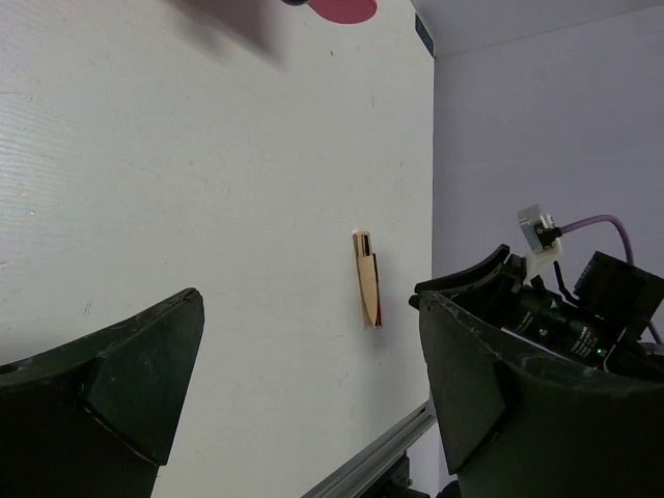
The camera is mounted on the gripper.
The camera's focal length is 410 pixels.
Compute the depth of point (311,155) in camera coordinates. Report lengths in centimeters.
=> 42.5 cm.
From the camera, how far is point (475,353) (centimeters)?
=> 9.2 cm.
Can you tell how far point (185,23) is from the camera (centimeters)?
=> 28.7 cm.
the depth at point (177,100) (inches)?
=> 11.1 in.
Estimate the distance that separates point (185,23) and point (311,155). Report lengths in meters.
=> 0.174 m.
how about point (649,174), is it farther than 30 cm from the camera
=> Yes.
